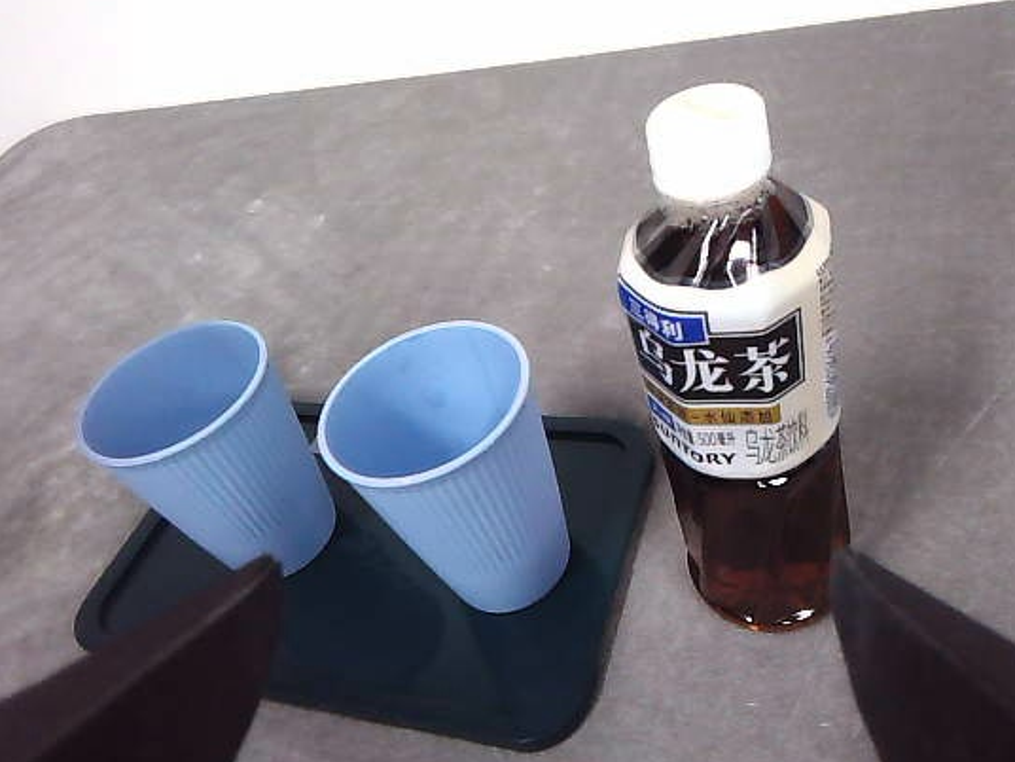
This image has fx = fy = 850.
Seen from the camera, the cups lies at a depth of 34cm.
To grasp the tea bottle, the gripper must open about 5cm.
